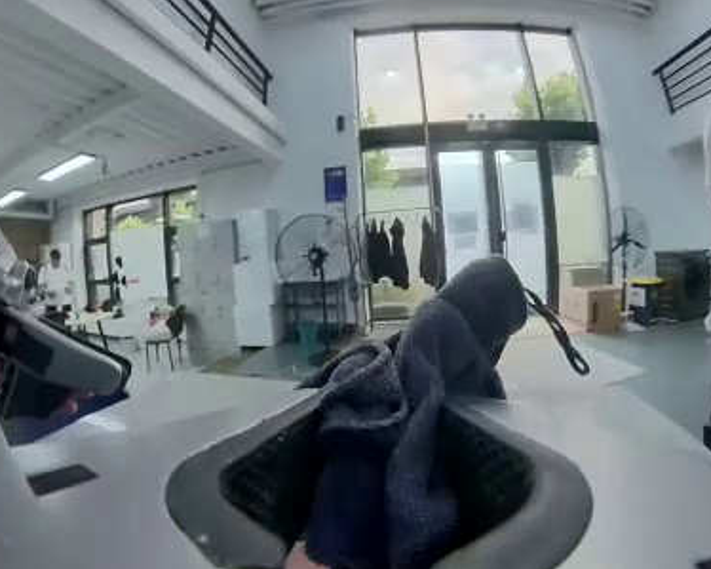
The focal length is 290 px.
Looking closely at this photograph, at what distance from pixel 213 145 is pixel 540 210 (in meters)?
4.606

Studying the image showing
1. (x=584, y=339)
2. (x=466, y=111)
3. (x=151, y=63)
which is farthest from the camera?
(x=466, y=111)

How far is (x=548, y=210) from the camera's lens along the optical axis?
10.760 feet

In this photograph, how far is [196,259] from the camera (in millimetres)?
3535

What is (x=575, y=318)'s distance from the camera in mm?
2951

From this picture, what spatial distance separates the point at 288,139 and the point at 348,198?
1.207 meters

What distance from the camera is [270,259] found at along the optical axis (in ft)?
11.389

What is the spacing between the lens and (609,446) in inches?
13.51

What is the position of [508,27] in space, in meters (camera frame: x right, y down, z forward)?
(2.276, -3.879, 2.971)

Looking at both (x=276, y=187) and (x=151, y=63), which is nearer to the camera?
(x=151, y=63)

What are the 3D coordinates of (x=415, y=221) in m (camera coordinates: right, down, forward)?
(0.757, -0.794, 3.519)

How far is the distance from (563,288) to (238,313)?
4.168 metres

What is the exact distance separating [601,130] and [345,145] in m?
3.679

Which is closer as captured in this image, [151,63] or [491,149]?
[151,63]

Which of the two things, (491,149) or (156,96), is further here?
(491,149)

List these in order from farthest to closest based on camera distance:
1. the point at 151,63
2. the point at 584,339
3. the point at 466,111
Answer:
the point at 466,111
the point at 584,339
the point at 151,63

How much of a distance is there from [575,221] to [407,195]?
2.389 metres

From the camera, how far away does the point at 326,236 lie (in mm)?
3584

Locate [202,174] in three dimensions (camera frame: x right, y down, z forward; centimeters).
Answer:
(-230.2, -157.8, 383.9)

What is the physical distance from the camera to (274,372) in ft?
8.684

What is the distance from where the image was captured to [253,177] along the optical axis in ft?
12.145

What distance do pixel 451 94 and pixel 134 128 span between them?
4.043m

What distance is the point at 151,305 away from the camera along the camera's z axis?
4493mm
